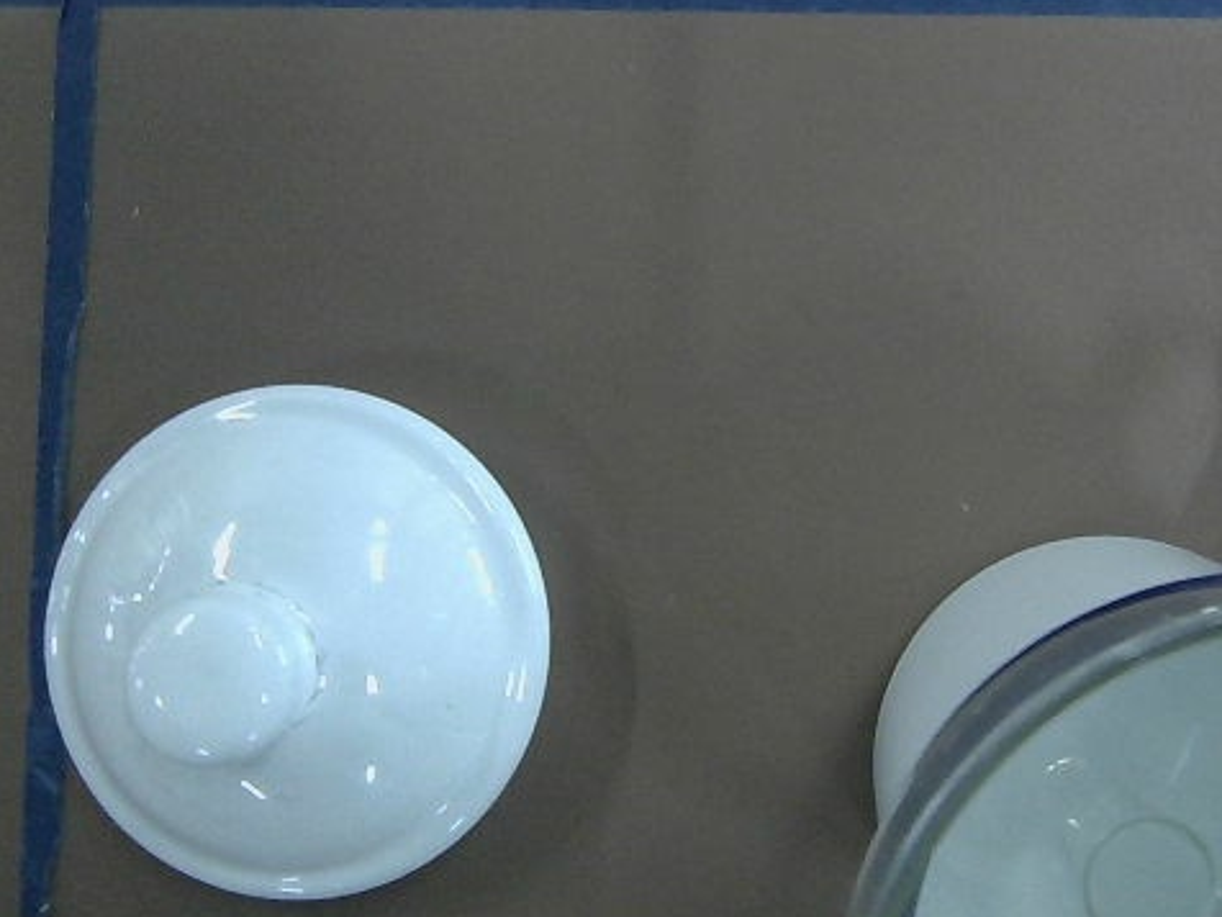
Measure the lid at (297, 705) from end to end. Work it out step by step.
Real span ≈ 10.7 cm
Opposite edges: (297, 386), (297, 897)
Span in the image = 897 - 386 = 511 px
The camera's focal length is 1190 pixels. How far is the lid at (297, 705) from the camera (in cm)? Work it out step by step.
Distance from the camera = focal length * real span / span in the image = 1190 * 10.7 / 511 = 24.9 cm
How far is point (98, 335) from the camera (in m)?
0.27
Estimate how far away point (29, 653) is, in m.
0.27
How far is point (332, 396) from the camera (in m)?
0.26
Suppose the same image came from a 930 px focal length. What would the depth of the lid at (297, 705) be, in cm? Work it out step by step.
Distance from the camera = focal length * real span / span in the image = 930 * 10.7 / 511 = 19.5 cm
